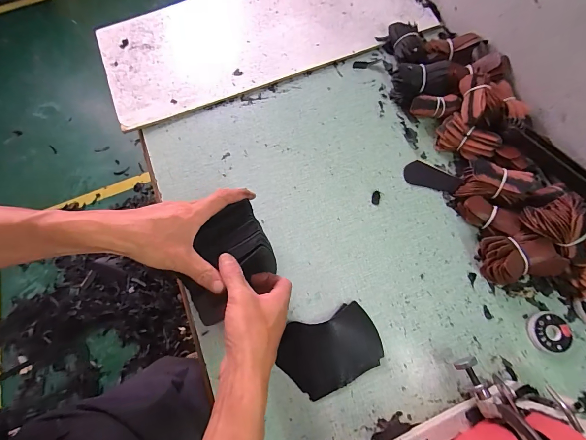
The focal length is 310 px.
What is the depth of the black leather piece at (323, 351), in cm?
38.9
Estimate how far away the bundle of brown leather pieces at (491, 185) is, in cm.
43.0
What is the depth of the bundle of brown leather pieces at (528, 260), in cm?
40.4
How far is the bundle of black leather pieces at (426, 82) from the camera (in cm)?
48.8
